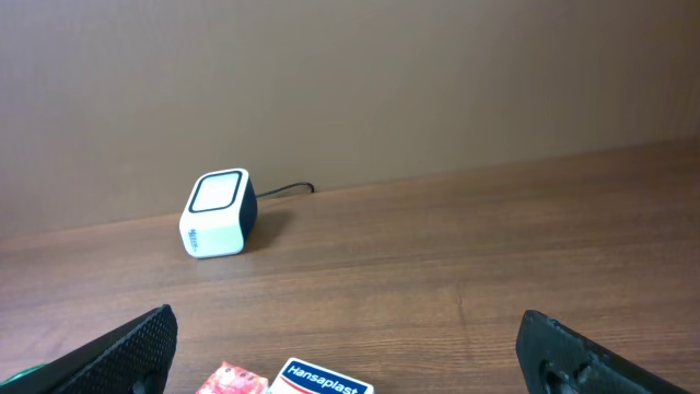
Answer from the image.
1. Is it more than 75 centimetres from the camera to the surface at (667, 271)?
no
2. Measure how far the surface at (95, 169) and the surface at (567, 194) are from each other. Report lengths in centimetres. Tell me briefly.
Close to 79.5 centimetres.
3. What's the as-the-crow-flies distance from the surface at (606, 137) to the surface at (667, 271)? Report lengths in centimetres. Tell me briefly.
~32.6 centimetres
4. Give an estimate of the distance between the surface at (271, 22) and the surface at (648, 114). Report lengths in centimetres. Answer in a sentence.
That's roughly 60.8 centimetres.
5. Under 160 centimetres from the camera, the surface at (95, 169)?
yes
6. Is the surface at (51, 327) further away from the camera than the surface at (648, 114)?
no
